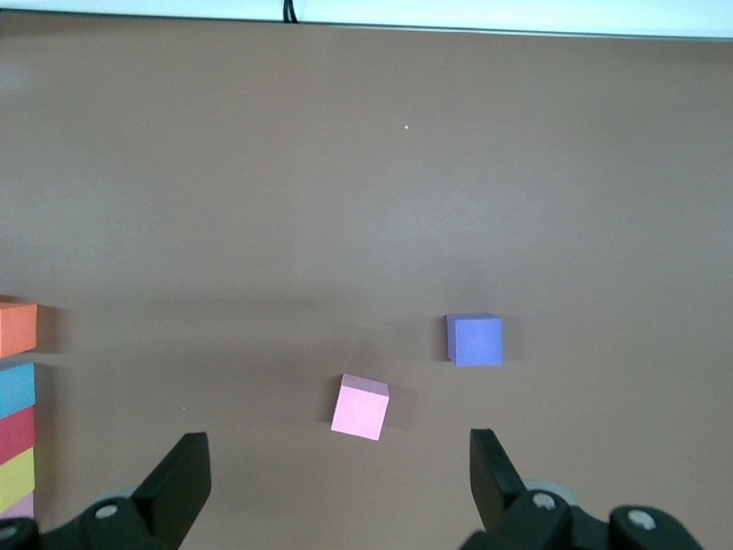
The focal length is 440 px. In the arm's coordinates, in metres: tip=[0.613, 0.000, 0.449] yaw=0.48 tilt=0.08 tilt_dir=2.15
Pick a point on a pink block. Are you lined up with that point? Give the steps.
Pink block: at (362, 401)
Spot straight below the gripper: (361, 309)
Error right in the picture ≈ 0.000 m
Error up in the picture ≈ -0.114 m
Picture right, in the arm's axes = (cos(yaw), sin(yaw)) = (cos(0.48), sin(0.48)) = (0.887, 0.462)
Picture up, in the arm's axes = (-sin(yaw), cos(yaw)) = (-0.462, 0.887)
Move = error right × picture right + error up × picture up = 0.000 × (0.887, 0.462) + (-0.114) × (-0.462, 0.887) = (0.053, -0.101) m
New position = tip + move = (0.613, 0.000) + (0.053, -0.101) = (0.666, -0.101) m
Distance to move = √(0.053² + (-0.101)²) = 0.114 m
Lined up (within 0.02 m)? 0.114 ≥ 0.02, so no
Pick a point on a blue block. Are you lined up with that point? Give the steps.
Blue block: at (474, 332)
Spot straight below the gripper: (361, 309)
Error right in the picture ≈ 0.144 m
Error up in the picture ≈ -0.027 m
Picture right, in the arm's axes = (cos(yaw), sin(yaw)) = (cos(0.48), sin(0.48)) = (0.887, 0.462)
Picture up, in the arm's axes = (-sin(yaw), cos(yaw)) = (-0.462, 0.887)
Move = error right × picture right + error up × picture up = 0.144 × (0.887, 0.462) + (-0.027) × (-0.462, 0.887) = (0.140, 0.043) m
New position = tip + move = (0.613, 0.000) + (0.140, 0.043) = (0.753, 0.043) m
Distance to move = √(0.140² + 0.043²) = 0.146 m
Lined up (within 0.02 m)? 0.146 ≥ 0.02, so no
